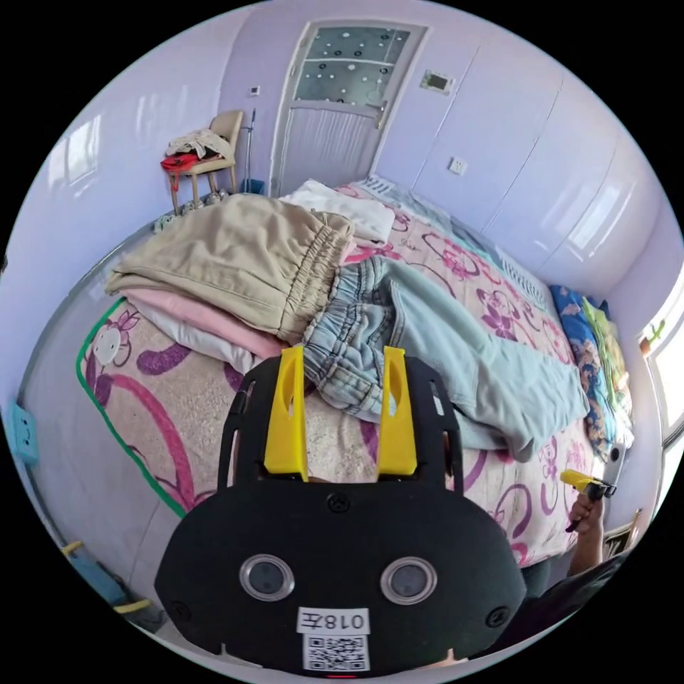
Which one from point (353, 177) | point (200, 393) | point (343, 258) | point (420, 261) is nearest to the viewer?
point (200, 393)

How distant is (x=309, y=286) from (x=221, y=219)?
0.621ft

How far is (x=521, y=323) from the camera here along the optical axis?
21.02 inches

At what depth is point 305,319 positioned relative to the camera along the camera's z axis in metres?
0.238

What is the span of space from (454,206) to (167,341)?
155.0cm

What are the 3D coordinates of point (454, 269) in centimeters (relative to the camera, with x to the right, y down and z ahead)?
(34.6, -24.3, 55.1)

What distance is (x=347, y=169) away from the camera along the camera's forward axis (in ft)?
3.626

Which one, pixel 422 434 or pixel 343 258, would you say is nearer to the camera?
pixel 422 434

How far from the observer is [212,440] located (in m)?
0.171

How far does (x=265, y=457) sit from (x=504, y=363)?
20.78 inches

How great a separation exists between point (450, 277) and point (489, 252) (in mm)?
642

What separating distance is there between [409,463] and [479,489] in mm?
302

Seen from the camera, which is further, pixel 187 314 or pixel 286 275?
pixel 286 275

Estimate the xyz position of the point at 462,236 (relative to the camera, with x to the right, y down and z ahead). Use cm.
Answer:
(60.0, -56.1, 83.1)

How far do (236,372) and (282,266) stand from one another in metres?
0.148

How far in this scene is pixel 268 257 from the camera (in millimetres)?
229

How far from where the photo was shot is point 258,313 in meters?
0.210

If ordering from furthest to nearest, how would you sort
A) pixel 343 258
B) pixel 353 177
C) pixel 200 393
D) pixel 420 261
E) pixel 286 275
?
pixel 353 177 > pixel 420 261 > pixel 343 258 > pixel 286 275 > pixel 200 393

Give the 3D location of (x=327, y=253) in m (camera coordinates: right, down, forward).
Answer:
(-0.026, -0.132, 0.265)

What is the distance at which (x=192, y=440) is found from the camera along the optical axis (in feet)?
0.537

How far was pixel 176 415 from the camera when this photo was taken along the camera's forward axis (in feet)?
0.555

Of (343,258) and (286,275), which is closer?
(286,275)

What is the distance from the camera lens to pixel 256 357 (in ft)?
0.693
